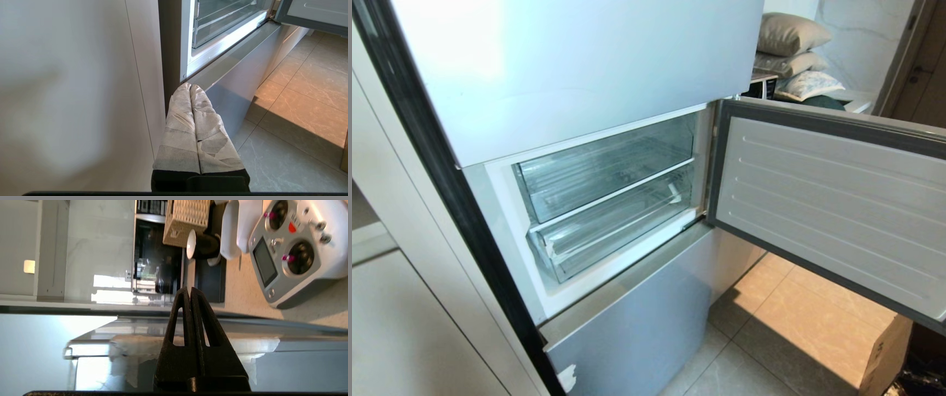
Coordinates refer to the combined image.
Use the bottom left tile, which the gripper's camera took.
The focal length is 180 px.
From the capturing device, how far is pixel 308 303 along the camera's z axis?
287mm

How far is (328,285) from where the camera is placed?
25.2cm

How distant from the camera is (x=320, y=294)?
26.6cm

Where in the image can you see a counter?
(245, 290)

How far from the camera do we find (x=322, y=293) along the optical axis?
0.264 metres
